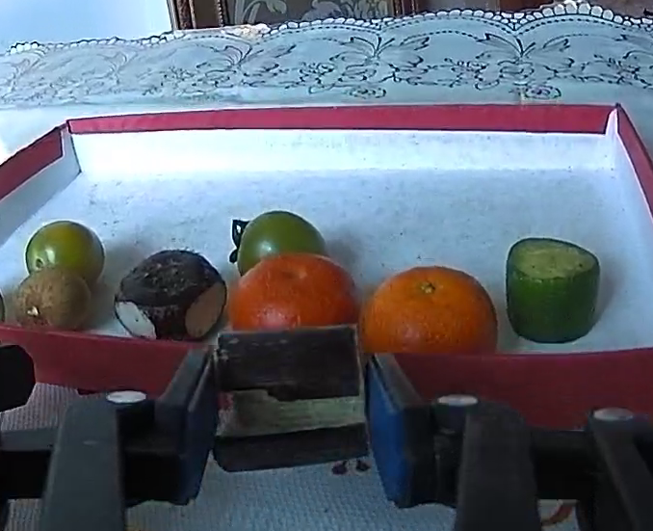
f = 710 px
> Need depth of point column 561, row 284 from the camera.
Approx. 225mm.
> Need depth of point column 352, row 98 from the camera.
Approx. 468mm.
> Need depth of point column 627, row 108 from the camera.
Approx. 412mm.
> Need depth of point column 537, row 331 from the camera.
Approx. 236mm.
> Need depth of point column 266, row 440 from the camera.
Approx. 135mm.
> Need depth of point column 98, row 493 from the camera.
Approx. 71mm.
